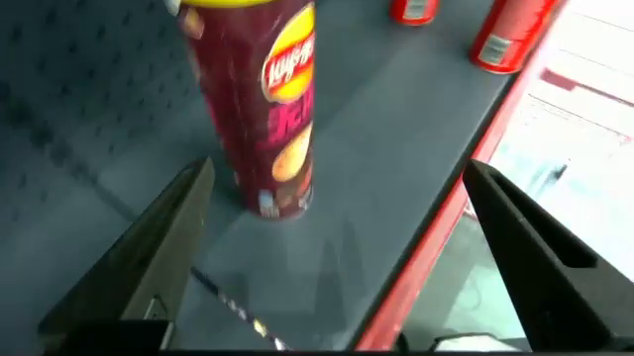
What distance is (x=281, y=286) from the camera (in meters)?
0.266

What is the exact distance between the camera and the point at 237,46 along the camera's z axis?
151 mm

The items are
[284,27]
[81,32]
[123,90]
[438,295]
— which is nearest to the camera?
[284,27]

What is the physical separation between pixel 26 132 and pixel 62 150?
0.110ft

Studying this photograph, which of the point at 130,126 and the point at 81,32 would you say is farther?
the point at 130,126

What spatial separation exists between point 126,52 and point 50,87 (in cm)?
6.8

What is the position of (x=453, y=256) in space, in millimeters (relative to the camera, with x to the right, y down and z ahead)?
(537, 275, 1289)

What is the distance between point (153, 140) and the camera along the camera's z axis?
1.150ft

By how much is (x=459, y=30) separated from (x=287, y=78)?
40.3 centimetres

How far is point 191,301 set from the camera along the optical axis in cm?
26.0

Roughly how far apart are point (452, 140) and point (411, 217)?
0.357ft

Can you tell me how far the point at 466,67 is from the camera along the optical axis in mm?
417

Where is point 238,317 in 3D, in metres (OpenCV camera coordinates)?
(-0.062, 0.102, 0.254)

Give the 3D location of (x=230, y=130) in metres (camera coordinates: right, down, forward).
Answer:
(-0.055, -0.036, 0.204)

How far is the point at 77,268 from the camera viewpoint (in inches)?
10.84

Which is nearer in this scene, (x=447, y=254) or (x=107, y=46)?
(x=107, y=46)

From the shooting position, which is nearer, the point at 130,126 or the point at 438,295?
the point at 130,126

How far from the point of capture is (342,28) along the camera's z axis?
1.543 ft

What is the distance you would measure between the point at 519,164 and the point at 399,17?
1.250 meters

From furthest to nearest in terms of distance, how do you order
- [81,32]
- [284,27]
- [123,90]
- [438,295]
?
[438,295] → [123,90] → [81,32] → [284,27]

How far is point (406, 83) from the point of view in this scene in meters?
0.401

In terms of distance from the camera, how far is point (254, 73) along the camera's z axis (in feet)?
0.538

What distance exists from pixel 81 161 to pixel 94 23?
5.12 inches
